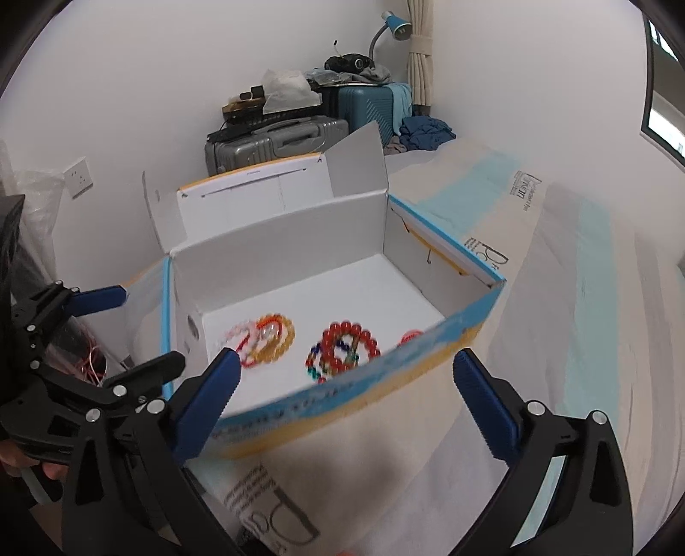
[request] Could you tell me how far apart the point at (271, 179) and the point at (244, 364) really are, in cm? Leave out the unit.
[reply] 39.7
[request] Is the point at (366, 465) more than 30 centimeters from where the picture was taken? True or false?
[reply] false
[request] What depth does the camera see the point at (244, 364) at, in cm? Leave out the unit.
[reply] 29.5
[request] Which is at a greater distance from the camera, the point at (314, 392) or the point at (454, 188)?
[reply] point at (454, 188)
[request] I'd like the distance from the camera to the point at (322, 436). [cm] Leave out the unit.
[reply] 24.5
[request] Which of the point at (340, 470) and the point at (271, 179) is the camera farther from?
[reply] point at (271, 179)
